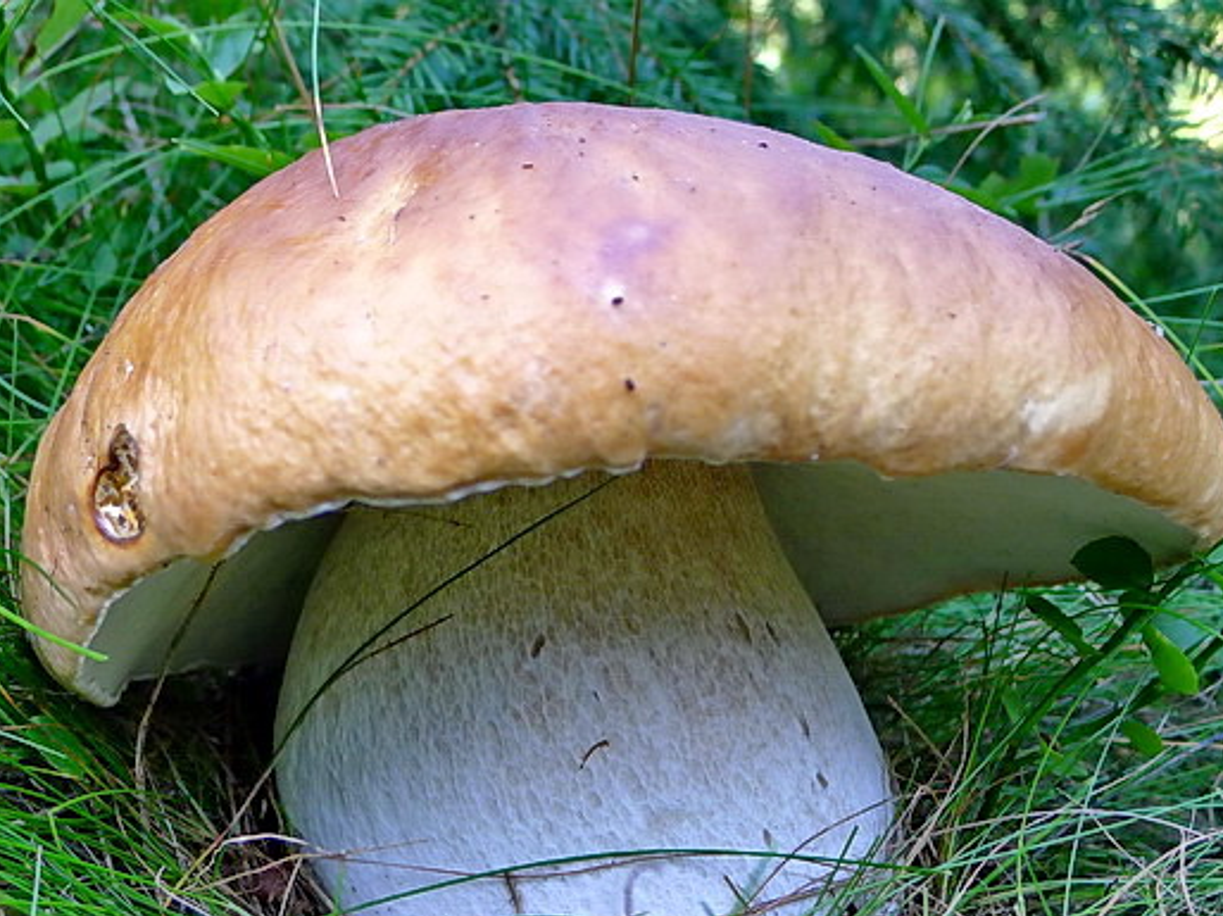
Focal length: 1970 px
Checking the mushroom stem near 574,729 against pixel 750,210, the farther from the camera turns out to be the mushroom stem near 574,729.
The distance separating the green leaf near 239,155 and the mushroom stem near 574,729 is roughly 4.7 inches.
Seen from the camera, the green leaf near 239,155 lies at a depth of 13.0 inches.
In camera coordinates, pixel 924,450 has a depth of 9.4 inches.
